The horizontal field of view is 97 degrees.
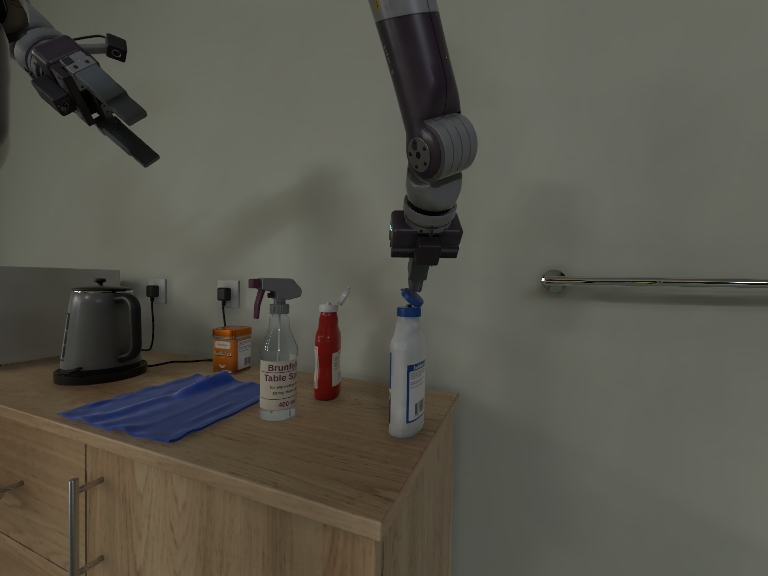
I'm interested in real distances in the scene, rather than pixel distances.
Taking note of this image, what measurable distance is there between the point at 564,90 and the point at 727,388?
2.069 feet

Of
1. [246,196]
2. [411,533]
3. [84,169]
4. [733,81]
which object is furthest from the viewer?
[84,169]

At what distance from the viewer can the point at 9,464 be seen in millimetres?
663

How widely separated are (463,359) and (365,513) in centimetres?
46.4

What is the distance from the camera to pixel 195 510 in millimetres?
470

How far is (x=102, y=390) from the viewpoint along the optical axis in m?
0.742

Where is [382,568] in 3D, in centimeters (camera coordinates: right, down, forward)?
(-0.2, 31.7, 38.6)

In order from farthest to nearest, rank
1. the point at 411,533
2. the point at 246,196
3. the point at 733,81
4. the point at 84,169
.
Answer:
the point at 84,169
the point at 246,196
the point at 733,81
the point at 411,533

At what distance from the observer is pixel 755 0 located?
58.1 centimetres

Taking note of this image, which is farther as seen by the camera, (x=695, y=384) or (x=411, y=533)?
(x=695, y=384)

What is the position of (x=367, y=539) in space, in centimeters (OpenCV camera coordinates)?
(-1.8, 27.2, 37.0)

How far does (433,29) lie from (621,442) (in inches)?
30.06

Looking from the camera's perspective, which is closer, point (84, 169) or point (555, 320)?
point (555, 320)

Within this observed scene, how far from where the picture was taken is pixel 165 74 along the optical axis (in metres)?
1.136

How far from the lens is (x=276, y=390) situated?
0.590m

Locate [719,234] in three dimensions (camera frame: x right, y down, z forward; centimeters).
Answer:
(59.2, -9.4, 60.3)

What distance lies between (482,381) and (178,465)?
1.905 feet

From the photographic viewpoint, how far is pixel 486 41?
29.44 inches

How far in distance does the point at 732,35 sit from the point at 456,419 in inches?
34.66

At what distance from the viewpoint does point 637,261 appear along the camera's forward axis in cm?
64.9

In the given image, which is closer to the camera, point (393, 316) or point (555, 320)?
point (555, 320)

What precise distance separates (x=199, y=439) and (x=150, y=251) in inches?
35.72

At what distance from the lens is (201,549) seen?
46.7cm
